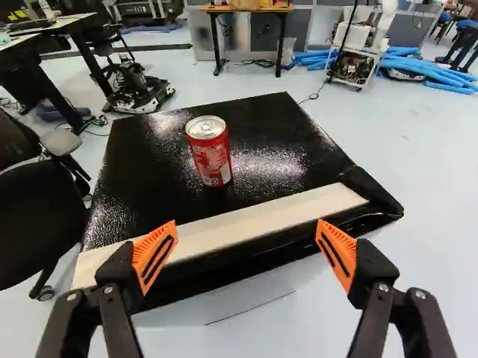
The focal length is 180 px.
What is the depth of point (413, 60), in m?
2.388
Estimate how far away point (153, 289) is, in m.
0.223
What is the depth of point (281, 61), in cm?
240.7
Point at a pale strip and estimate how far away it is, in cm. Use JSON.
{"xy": [203, 236], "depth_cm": 24.9}
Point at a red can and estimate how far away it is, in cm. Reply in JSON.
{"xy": [206, 130], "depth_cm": 24.0}
